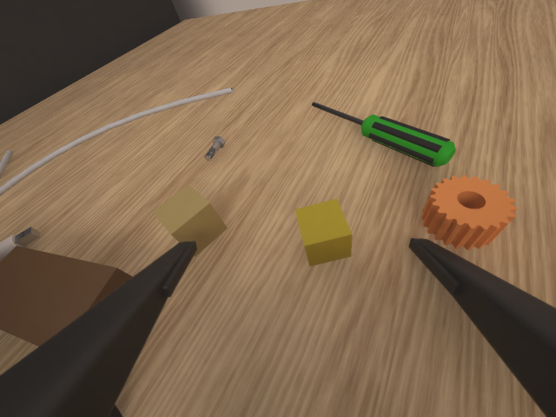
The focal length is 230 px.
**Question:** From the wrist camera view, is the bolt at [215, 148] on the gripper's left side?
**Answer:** yes

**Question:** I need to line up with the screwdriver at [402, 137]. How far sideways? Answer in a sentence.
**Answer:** To line the gripper up with the screwdriver at [402, 137], it needs to move 0.07 m right.

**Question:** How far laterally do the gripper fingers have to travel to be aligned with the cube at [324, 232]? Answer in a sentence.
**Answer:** The left-right offset of the cube at [324, 232] with respect to the end effector is 0.01 m right.

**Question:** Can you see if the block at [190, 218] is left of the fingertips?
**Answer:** yes

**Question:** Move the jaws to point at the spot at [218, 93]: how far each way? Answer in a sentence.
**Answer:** Lining up the fingers on the spot at [218, 93] means moving them 0.08 m left and 0.07 m up.

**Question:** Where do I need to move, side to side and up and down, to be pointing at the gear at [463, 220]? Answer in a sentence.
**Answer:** To face the gear at [463, 220] head-on, the hand should translate 0.07 m right and 0.02 m up.

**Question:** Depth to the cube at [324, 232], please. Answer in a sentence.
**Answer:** The distance from the camera to the cube at [324, 232] comes out to 0.11 m.

